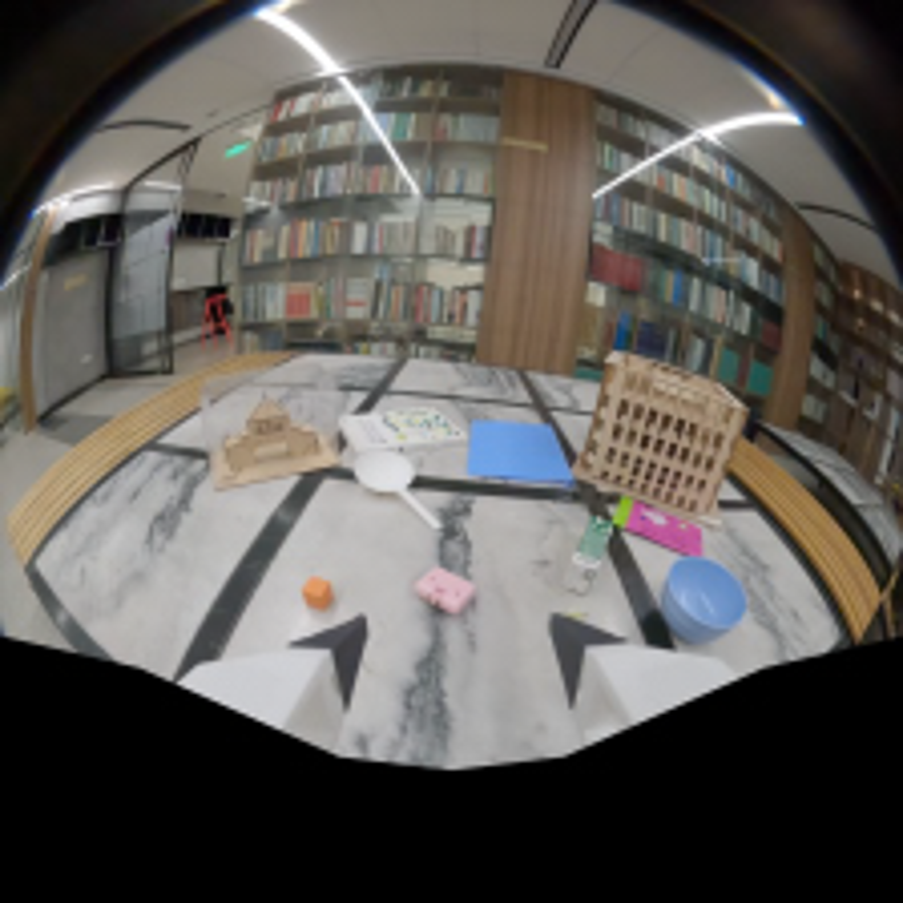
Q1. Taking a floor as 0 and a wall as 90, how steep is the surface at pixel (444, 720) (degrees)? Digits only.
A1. 0

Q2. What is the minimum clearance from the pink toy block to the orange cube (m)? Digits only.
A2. 0.106

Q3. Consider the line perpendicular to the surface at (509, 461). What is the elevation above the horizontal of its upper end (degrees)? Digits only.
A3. 89

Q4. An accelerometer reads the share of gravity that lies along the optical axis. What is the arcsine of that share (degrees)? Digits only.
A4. 26

